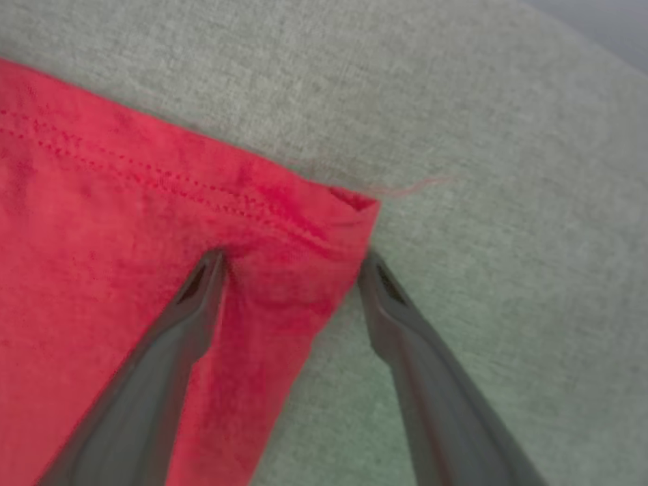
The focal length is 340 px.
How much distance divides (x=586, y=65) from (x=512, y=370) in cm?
10.2

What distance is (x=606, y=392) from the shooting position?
12.2 cm

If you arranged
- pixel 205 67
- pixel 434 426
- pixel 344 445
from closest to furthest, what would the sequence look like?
pixel 434 426 < pixel 205 67 < pixel 344 445

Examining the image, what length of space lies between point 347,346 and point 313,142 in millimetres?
65

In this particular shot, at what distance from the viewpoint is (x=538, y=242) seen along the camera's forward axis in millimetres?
115

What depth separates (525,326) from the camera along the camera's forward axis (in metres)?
0.117

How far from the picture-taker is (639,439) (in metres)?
0.131

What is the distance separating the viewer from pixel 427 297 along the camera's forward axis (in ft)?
0.367

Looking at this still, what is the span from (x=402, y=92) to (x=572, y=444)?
135 millimetres

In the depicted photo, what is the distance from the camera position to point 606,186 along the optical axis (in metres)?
0.115

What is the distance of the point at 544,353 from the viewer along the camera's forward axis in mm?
119

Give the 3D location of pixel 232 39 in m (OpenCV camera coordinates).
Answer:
(-0.027, -0.061, 0.095)

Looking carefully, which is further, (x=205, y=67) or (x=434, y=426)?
(x=205, y=67)

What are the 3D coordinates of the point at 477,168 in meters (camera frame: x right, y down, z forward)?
(0.048, -0.023, 0.109)

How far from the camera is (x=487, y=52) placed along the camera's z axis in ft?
0.341

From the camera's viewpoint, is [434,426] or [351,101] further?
[351,101]

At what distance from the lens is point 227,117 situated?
0.096 metres

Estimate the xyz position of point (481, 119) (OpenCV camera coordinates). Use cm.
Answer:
(4.8, -3.8, 10.7)

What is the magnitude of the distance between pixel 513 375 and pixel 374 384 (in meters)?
0.048

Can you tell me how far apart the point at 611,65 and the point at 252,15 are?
0.115 meters

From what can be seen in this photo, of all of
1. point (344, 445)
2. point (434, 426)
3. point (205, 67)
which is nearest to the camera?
point (434, 426)

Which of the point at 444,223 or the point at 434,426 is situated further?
the point at 444,223

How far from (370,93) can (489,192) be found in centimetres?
4.9
